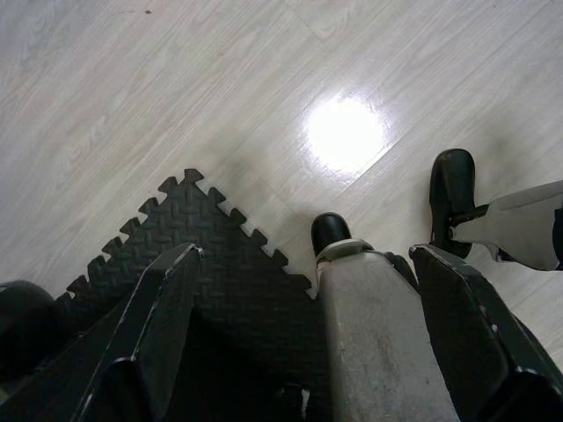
So is the surface at [408, 161] further from the camera than 40 cm, would you say? Return a boolean.
True

Tell me the distance from the viewpoint to the surface at [220, 212]. Answer in centimeters.
65.3 cm

Checking: how far is the surface at [56, 64] from my camera right now in centimeters?
63.6 cm

What's the spatial distance between the surface at [478, 345] and the surface at [220, 212] in centimeters?
60.0 cm

What is the depth value of the surface at [478, 345] in centimeters?
7.4 cm

Need depth of the surface at [189, 280] from the camera. Answer in centimeters.
9.9 cm

Which is closer to where the photo was taken from, the surface at [547, 192] or the surface at [240, 156]?
The surface at [547, 192]

Estimate how far the surface at [547, 192] lies from the surface at [189, 280] in the physical scene. Answer in centimeters.
41.1 cm

